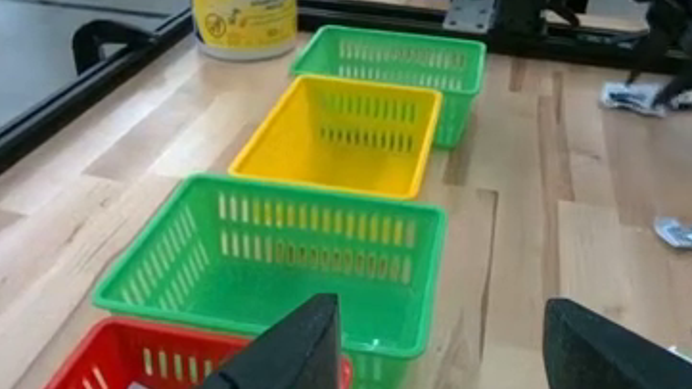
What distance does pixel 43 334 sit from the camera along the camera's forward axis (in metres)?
0.34

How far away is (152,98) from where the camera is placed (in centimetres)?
58.3

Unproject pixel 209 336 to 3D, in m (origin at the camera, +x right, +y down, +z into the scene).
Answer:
(-0.057, 0.060, 0.266)

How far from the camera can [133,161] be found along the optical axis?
19.34 inches

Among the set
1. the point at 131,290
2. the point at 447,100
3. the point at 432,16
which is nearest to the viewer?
the point at 131,290

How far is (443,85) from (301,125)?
0.17 m

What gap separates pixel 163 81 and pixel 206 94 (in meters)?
0.05

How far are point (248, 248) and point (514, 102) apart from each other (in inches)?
12.88

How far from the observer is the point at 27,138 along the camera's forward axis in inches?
19.73

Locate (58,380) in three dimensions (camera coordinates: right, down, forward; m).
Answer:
(-0.112, 0.073, 0.248)

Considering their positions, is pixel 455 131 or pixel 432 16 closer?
pixel 455 131

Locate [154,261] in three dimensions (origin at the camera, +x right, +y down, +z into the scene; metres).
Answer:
(-0.098, 0.035, 0.328)

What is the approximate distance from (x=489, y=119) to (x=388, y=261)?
9.72 inches

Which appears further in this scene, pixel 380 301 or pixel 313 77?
pixel 313 77

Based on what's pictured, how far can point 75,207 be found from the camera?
1.451 ft

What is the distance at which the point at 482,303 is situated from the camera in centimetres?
36.3

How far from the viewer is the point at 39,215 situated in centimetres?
43.3

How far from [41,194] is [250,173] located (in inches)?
6.57

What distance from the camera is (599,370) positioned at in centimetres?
8.1

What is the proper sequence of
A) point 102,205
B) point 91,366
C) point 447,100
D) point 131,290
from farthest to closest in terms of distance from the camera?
point 447,100
point 102,205
point 131,290
point 91,366

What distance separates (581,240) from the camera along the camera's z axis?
41.3 cm

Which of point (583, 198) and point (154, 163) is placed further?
point (154, 163)

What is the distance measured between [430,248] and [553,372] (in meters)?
0.23
